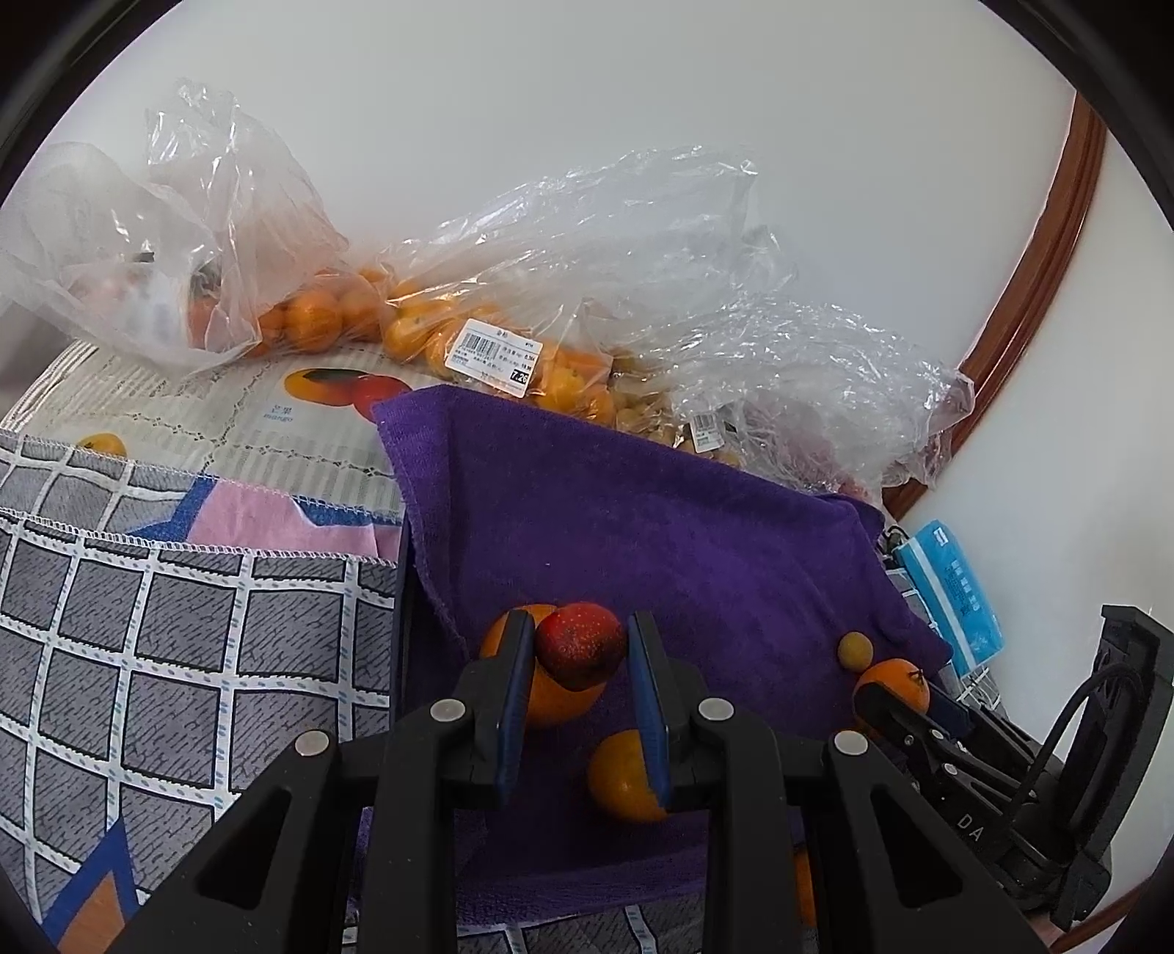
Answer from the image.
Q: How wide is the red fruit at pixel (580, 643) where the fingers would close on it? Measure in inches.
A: roughly 0.9 in
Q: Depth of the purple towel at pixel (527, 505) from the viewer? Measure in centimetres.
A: About 21.3 cm.
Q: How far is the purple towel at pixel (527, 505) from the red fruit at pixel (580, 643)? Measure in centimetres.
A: Close to 11.3 cm.
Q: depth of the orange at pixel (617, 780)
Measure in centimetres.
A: The orange at pixel (617, 780) sits about 11.6 cm away.
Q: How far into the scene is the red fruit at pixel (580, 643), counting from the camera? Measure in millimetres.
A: Somewhere near 109 mm.
